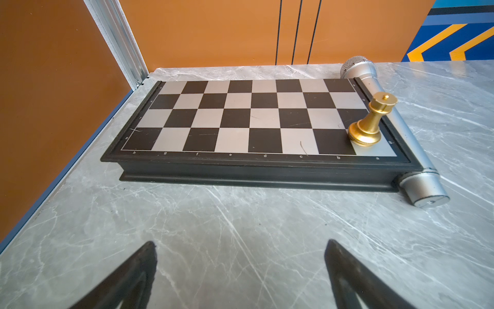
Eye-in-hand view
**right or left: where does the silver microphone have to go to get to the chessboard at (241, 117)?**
Left

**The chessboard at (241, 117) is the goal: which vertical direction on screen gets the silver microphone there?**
Up

